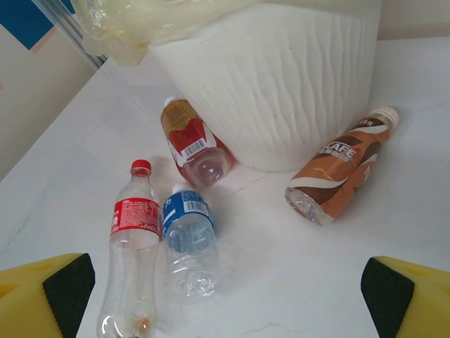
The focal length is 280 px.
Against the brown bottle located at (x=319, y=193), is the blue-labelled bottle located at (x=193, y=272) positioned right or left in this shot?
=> left
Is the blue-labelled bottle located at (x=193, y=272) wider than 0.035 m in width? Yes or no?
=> yes
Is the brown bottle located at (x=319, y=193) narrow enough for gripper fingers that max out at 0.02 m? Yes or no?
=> no
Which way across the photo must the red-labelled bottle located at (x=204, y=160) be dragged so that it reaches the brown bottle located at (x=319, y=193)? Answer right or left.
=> right
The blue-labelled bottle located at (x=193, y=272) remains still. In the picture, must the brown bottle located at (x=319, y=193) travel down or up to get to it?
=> down
